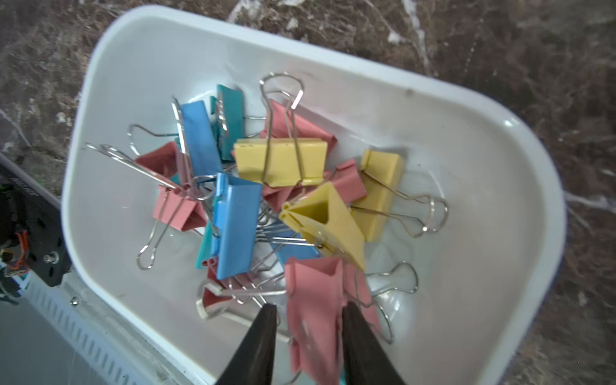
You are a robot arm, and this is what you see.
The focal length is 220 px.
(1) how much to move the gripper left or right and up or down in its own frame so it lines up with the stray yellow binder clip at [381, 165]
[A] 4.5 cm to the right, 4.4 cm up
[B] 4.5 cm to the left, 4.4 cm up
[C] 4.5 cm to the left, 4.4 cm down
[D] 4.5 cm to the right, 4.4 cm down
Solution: A
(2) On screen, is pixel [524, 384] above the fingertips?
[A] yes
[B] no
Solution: B
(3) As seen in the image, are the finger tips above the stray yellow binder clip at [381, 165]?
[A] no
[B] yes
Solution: A
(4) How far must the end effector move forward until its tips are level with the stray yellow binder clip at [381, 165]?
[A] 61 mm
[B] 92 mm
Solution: A
